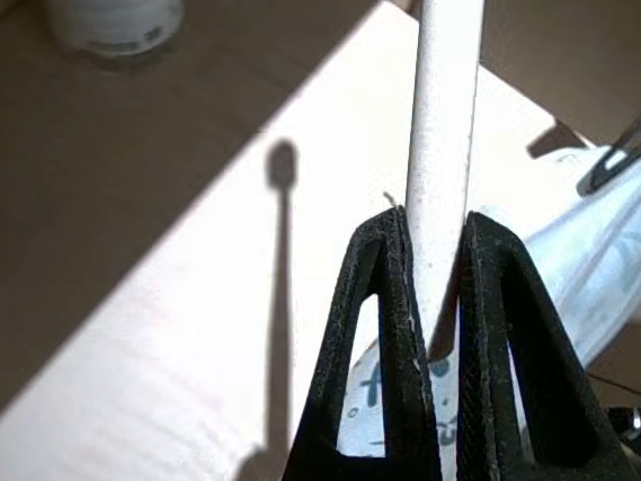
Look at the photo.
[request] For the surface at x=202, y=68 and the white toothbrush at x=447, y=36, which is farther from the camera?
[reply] The surface at x=202, y=68
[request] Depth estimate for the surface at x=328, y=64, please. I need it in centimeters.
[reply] Roughly 43.7 centimeters
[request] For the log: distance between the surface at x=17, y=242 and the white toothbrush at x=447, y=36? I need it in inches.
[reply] Roughly 12.1 inches
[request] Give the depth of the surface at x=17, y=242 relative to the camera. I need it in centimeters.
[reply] Roughly 37.2 centimeters
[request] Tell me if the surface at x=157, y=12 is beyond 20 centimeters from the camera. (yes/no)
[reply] Yes
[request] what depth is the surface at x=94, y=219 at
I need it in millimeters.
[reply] Roughly 382 millimeters
